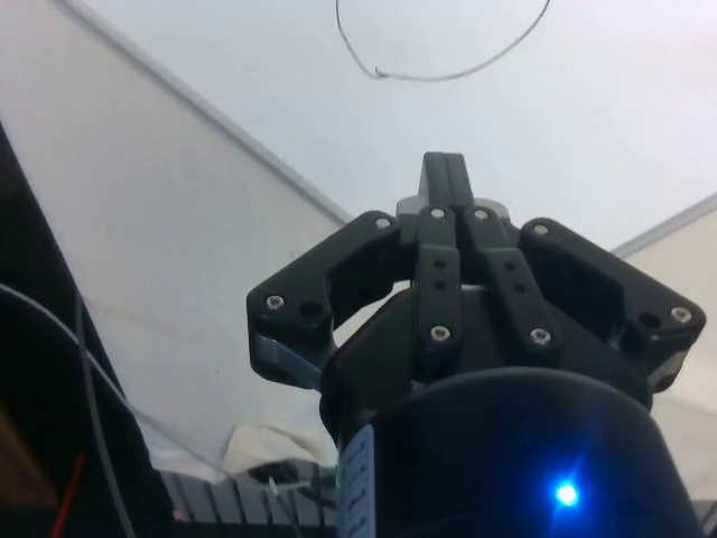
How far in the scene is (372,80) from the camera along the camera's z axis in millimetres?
500

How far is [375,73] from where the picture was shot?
496 millimetres

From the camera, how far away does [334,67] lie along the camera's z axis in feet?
1.62

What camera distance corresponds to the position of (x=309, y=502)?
990 mm

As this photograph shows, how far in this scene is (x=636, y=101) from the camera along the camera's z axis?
502 mm

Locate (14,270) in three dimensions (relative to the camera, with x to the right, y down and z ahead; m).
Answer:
(-0.363, -0.011, 0.721)

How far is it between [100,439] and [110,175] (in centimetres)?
27.7

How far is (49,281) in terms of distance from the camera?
0.72 metres

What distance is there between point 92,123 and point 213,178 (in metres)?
0.10

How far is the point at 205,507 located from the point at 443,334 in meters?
0.98

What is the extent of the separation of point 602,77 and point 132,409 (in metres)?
0.65

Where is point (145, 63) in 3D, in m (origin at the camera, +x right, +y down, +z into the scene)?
(-0.157, -0.159, 0.501)

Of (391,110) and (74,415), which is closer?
(391,110)

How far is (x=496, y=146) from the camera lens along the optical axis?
53.6 cm

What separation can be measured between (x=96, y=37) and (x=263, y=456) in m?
0.57

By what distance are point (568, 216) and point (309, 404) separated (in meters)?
0.39

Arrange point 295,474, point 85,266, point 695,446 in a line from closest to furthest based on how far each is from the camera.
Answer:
point 85,266 < point 695,446 < point 295,474

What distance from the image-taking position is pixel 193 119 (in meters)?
0.53

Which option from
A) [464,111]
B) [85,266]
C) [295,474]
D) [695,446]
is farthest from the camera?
[295,474]

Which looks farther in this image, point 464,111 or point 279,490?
point 279,490

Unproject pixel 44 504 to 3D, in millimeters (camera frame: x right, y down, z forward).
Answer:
(-501, 355, 1088)

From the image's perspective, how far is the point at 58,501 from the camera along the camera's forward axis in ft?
3.57
